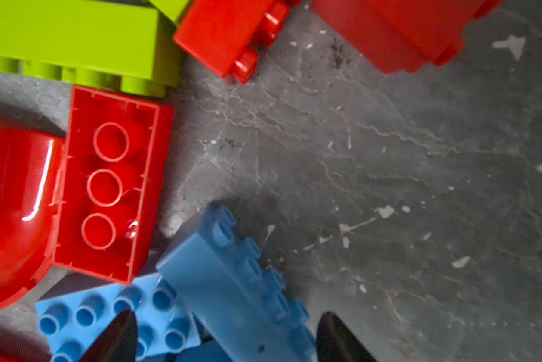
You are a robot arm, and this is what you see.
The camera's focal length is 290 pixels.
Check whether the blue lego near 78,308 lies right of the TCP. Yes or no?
No
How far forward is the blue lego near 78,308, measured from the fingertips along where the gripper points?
0.014 m along the approach axis.
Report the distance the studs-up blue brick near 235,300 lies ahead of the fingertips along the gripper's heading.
0.005 m forward.
